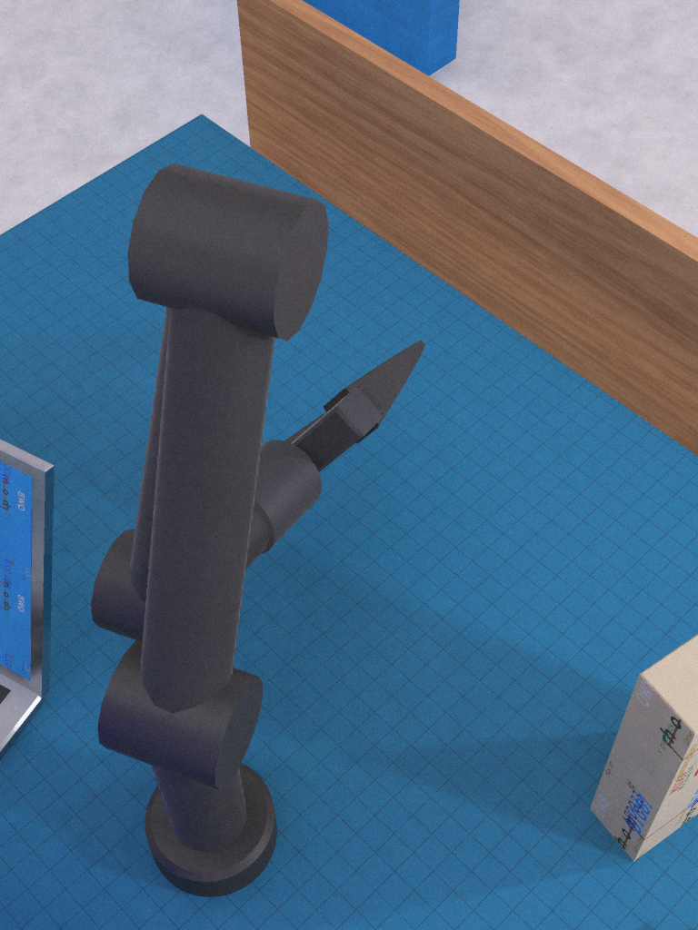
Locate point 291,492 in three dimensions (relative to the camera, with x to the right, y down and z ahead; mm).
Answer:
(-35, 17, 775)

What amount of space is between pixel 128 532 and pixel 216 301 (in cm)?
24.8

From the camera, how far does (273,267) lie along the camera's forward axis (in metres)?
0.495

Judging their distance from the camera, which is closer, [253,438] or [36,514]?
[253,438]

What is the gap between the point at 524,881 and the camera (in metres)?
0.770

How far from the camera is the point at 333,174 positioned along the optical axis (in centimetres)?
121.7

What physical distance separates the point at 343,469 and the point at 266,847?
301 millimetres

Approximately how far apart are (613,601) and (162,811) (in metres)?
0.336

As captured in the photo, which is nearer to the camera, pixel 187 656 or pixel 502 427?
pixel 187 656

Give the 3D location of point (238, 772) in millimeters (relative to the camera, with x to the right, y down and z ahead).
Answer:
(-61, 171, 714)

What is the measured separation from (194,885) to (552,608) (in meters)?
0.302

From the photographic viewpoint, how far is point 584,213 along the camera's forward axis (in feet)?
3.245

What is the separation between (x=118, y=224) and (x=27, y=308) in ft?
0.385

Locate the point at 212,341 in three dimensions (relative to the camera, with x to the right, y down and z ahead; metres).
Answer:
(-0.056, -0.050, 0.525)

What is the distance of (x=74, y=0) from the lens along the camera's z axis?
2668 mm

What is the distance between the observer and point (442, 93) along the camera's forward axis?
1047mm

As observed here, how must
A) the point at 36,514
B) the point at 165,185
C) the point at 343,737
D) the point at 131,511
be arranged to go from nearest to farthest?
1. the point at 165,185
2. the point at 36,514
3. the point at 343,737
4. the point at 131,511

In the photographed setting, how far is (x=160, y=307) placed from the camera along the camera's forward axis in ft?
3.457

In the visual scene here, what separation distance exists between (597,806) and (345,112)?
25.65 inches

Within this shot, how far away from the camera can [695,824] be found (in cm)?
79.0

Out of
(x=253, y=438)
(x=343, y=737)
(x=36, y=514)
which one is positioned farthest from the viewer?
(x=343, y=737)

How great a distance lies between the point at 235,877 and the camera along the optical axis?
74.7cm
